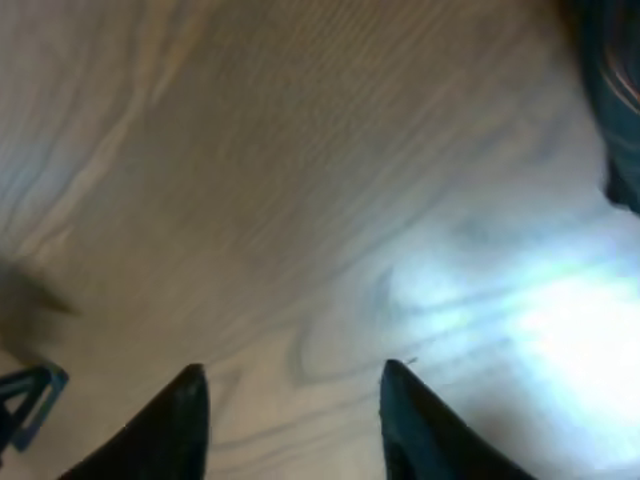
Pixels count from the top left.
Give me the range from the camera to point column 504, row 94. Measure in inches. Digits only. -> 8
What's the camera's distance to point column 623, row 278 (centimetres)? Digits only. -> 23
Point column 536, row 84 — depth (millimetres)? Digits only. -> 206
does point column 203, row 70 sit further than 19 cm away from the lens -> Yes.
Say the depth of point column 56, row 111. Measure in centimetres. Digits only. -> 31
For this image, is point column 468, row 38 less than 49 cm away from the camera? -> Yes.
